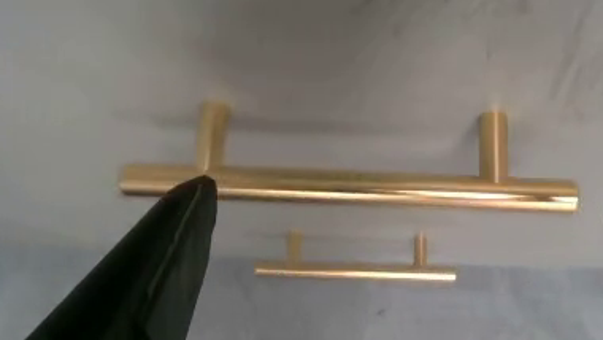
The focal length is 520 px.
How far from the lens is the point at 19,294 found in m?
0.611

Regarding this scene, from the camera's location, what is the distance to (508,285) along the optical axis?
523mm

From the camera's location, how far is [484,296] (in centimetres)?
52.4

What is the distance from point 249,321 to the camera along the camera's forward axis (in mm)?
558

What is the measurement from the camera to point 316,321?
54.6cm

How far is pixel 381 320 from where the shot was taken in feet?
1.754

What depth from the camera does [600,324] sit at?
49.7cm

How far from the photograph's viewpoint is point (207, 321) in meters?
0.565

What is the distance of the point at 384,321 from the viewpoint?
53.3 cm
